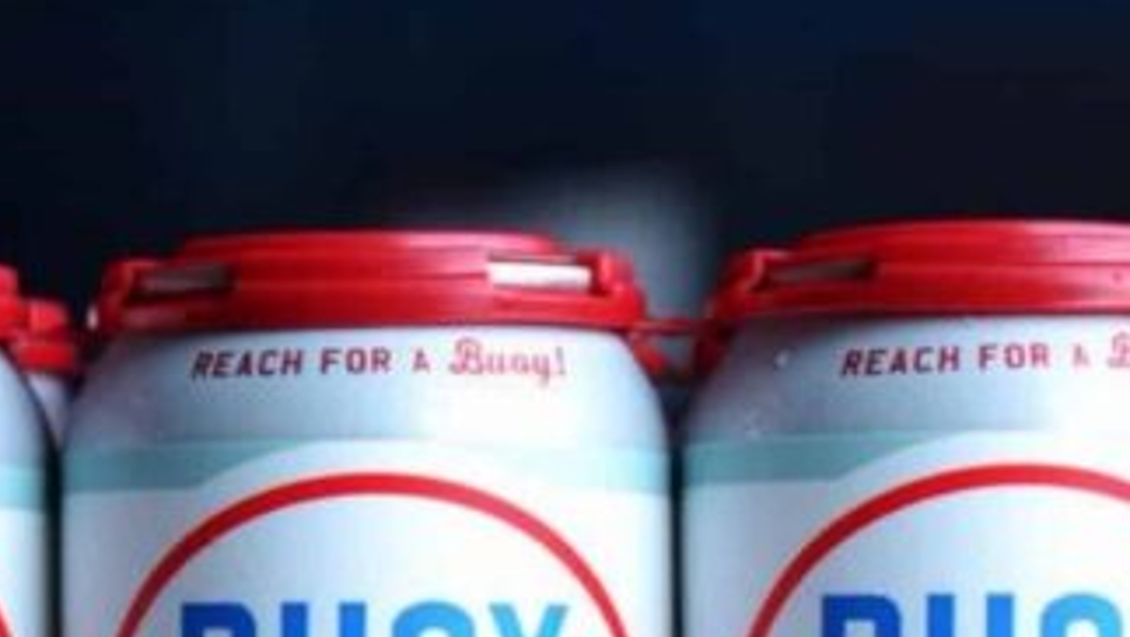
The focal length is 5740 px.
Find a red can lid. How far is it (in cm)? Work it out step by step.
Position in the image: (365, 281)
Edges: (99, 295), (631, 274)
Span in pixels = sqrt((631 - 99)^2 + (295 - 274)^2) = 532 px
Physical span: about 5.6 cm
Depth = focal length * physical span / span in pixels = 5740 * 5.6 / 532 = 60.4 cm
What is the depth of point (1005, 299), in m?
0.59
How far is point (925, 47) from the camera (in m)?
0.73
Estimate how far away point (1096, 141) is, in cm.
71.9
